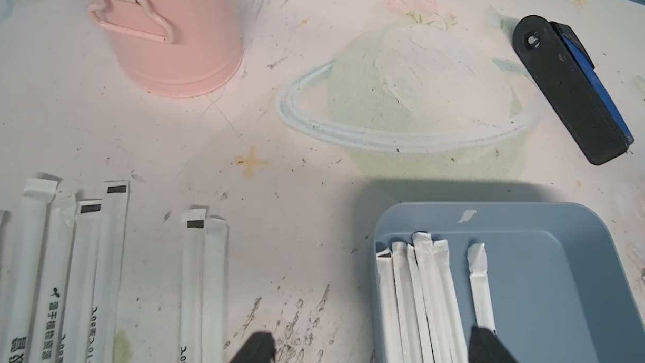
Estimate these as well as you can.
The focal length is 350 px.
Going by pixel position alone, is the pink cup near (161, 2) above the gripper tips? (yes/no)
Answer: Yes.
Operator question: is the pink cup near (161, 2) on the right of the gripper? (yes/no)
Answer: no
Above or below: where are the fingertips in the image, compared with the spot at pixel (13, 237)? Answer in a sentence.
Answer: In the image, the fingertips are below the spot at pixel (13, 237).
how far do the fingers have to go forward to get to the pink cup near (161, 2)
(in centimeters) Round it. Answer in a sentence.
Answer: For the fingertips to be even with the pink cup near (161, 2), the arm must advance 15 centimeters.
